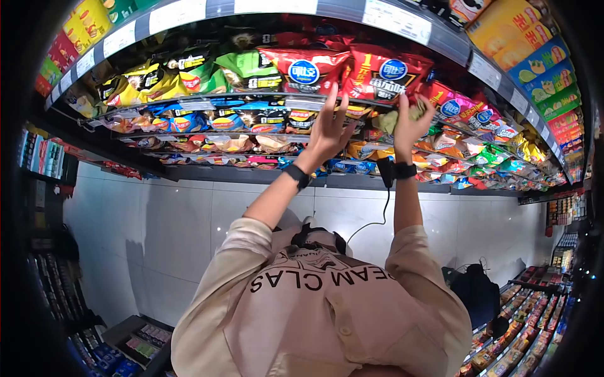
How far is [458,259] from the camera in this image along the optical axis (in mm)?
1553

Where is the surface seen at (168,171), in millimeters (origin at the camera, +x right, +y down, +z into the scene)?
(-1068, -87, 1140)

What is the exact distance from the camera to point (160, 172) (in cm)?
110.8

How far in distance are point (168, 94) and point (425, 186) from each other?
1.68 meters

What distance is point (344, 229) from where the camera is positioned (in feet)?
5.12

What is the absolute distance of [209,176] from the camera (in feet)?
4.09

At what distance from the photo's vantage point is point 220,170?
3.982ft

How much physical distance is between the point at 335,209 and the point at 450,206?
1287mm

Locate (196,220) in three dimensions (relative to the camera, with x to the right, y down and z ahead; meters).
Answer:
(-0.985, 0.323, 1.402)

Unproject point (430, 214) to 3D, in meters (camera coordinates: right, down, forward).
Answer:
(1.139, 0.304, 1.596)

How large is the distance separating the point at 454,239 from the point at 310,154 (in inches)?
81.71

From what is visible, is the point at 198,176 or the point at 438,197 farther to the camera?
the point at 438,197

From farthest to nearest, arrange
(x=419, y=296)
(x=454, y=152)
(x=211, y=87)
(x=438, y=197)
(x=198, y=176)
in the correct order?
(x=438, y=197), (x=198, y=176), (x=454, y=152), (x=211, y=87), (x=419, y=296)

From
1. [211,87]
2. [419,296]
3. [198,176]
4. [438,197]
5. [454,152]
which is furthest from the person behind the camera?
[438,197]

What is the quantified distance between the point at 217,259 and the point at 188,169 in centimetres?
121.8

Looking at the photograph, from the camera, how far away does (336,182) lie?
4.404 feet

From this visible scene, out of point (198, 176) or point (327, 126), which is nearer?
point (327, 126)

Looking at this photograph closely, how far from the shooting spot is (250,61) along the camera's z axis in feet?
1.05

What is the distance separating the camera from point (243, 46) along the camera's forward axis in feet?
1.07

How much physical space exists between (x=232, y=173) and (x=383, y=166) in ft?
3.46

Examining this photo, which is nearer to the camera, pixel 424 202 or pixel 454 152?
pixel 454 152

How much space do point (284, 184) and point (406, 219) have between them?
10.71 inches

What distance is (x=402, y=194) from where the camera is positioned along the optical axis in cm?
39.4
